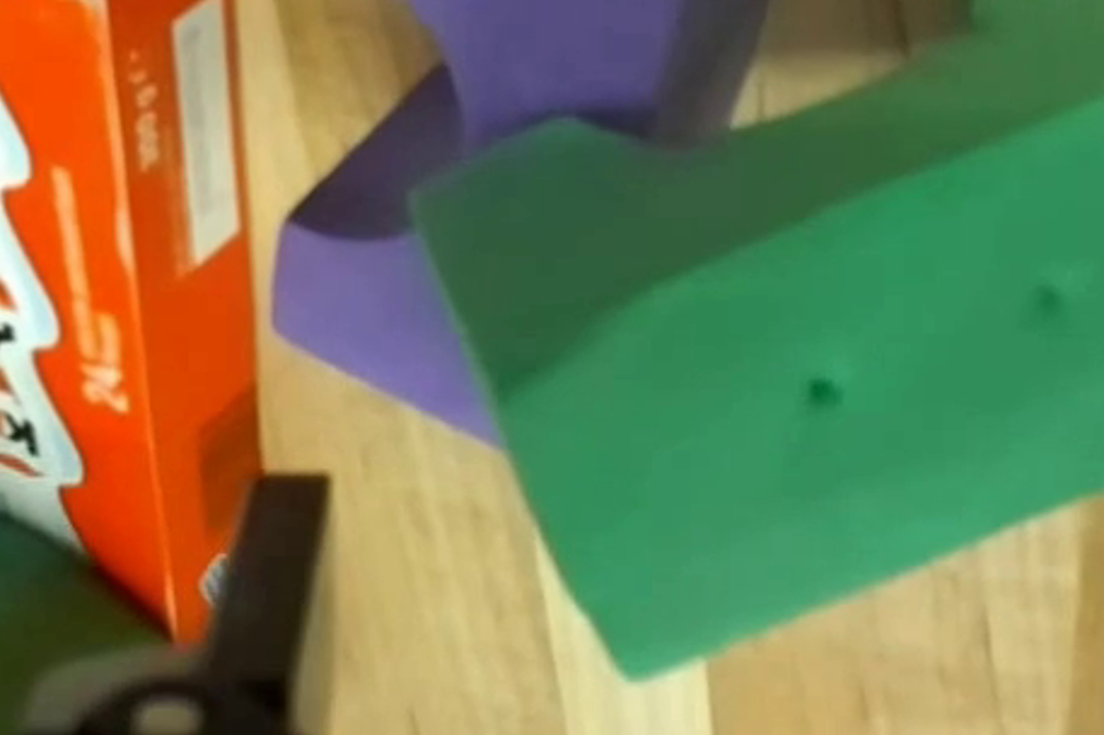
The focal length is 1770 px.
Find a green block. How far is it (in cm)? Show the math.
Position in the image: (846, 332)
Edge pixels: (875, 83), (1048, 508)
Span in pixels = √((1048 − 875)² + (508 − 83)²) = 459 px
Physical span ≈ 3.9 cm
Distance from the camera = focal length × physical span ÷ span in pixels = 1770 × 3.9 ÷ 459 = 15.0 cm
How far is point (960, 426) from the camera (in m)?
0.143
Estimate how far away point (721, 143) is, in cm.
14.4
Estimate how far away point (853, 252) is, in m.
0.134
